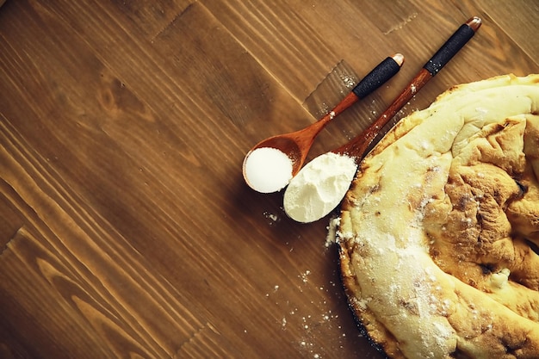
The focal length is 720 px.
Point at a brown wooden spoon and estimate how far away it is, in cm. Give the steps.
Location: (318, 177)
Edge pixels: (290, 217), (480, 19)
Apparent size = √((480 − 290)² + (217 − 19)²) = 274 px
Physical size ≈ 21.0 cm
Distance from the camera = focal length × physical size / apparent size = 720 × 21.0 / 274 = 55.2 cm
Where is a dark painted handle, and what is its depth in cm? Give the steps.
Location: (449, 49)
Edge pixels: (428, 71), (470, 27)
Apparent size = √((470 − 428)² + (71 − 27)²) = 61 px
Physical size ≈ 4.7 cm
Distance from the camera = focal length × physical size / apparent size = 720 × 4.7 / 61 = 55.5 cm
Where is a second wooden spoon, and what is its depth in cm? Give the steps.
Location: (309, 133)
Edge pixels: (247, 182), (402, 55)
Apparent size = √((402 − 247)² + (182 − 55)²) = 200 px
Physical size ≈ 15.6 cm
Distance from the camera = focal length × physical size / apparent size = 720 × 15.6 / 200 = 56.2 cm
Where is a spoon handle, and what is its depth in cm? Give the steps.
Location: (412, 88)
Edge pixels: (349, 155), (478, 17)
Apparent size = √((478 − 349)² + (155 − 17)²) = 189 px
Physical size ≈ 14.7 cm
Distance from the camera = focal length × physical size / apparent size = 720 × 14.7 / 189 = 56.0 cm
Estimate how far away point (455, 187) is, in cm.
52.8
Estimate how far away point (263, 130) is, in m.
0.57
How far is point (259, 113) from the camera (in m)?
0.57
